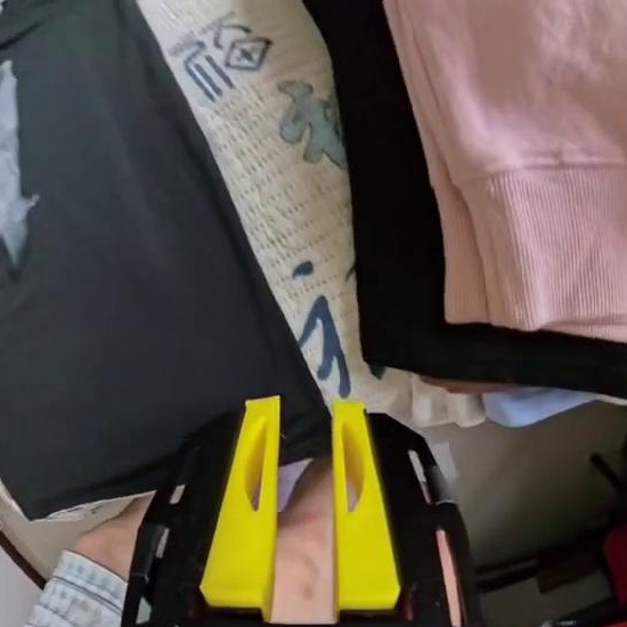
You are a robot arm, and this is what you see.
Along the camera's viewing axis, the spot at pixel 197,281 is 24.9cm out.
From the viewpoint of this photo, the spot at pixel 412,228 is 19.4cm away.
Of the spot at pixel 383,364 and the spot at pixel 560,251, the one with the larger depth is the spot at pixel 383,364.
